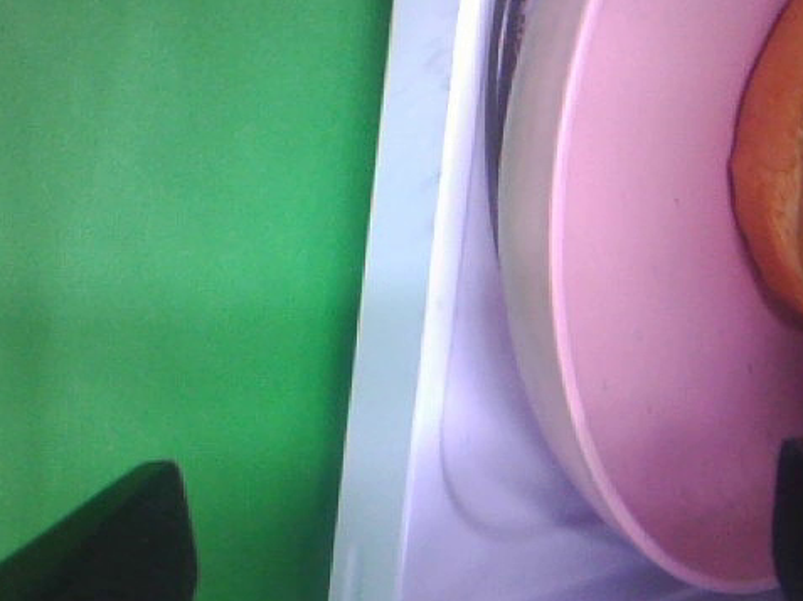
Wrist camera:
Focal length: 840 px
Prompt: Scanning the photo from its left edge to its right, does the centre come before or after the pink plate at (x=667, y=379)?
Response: before

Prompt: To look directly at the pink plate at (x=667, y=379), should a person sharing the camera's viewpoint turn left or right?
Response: right

